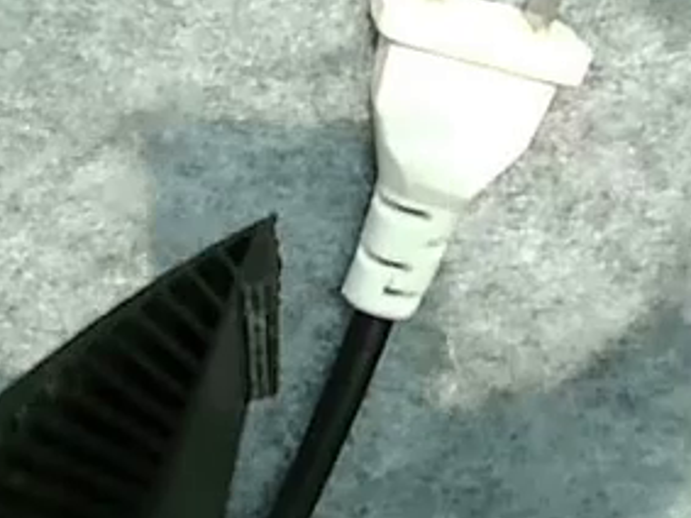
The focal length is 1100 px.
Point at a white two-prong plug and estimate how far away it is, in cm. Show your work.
Pixel: (470, 69)
Edge pixels: (373, 86), (550, 105)
Size in pixels = sqrt((550 - 373)**2 + (105 - 86)**2) = 178 px
True size ~ 2.1 cm
Distance = focal length * true size / size in pixels = 1100 * 2.1 / 178 = 13.0 cm
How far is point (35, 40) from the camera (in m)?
0.127
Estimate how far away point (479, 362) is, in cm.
14.8
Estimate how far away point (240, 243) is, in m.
0.121
